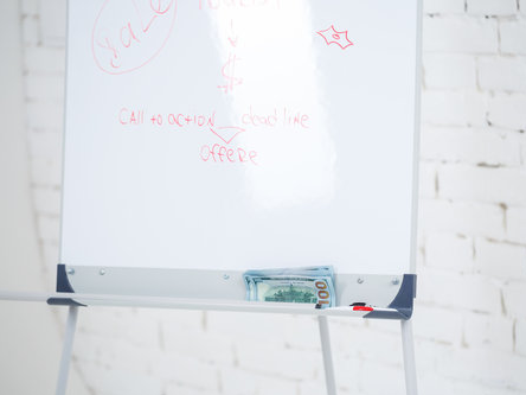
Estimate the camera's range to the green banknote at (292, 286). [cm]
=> 169 centimeters.
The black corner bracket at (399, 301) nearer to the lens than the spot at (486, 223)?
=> Yes.
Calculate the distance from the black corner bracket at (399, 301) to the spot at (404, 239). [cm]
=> 11 centimeters.
